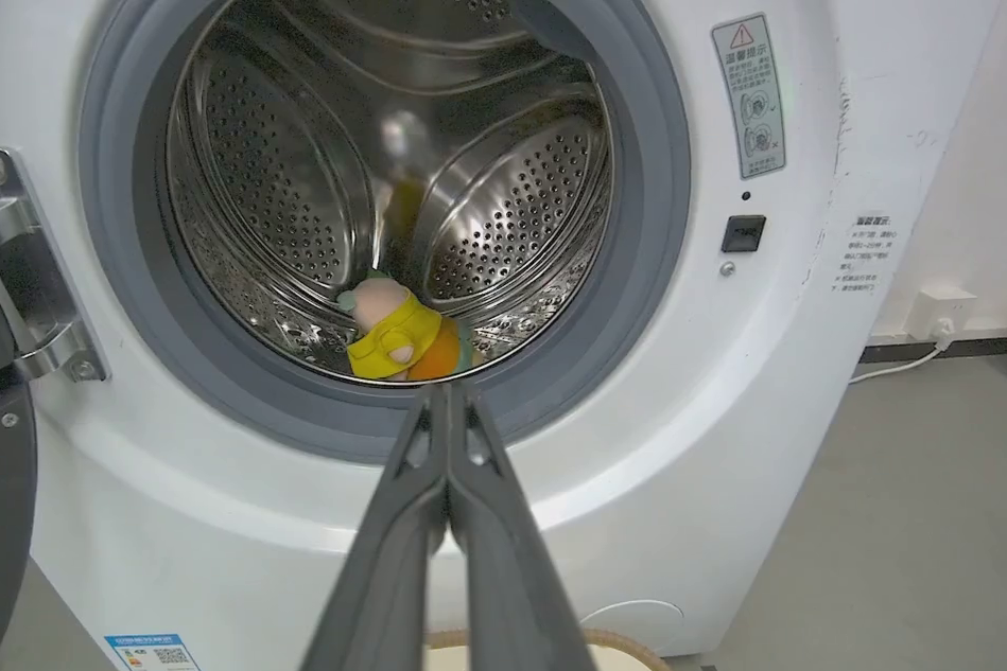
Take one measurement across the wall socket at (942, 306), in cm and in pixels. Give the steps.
Physical size ≈ 10.8 cm
Edge pixels: (928, 340), (951, 287)
Size in the image = sqrt((951 - 928)^2 + (340 - 287)^2) = 58 px
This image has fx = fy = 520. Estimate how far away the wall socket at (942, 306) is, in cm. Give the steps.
Distance = focal length * physical size / size in the image = 520 * 10.8 / 58 = 96.8 cm
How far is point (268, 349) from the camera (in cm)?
42.3
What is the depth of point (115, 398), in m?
0.347
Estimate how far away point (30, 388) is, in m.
0.297
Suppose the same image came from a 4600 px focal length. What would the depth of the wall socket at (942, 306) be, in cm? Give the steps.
Distance = focal length * physical size / size in the image = 4600 * 10.8 / 58 = 856.6 cm
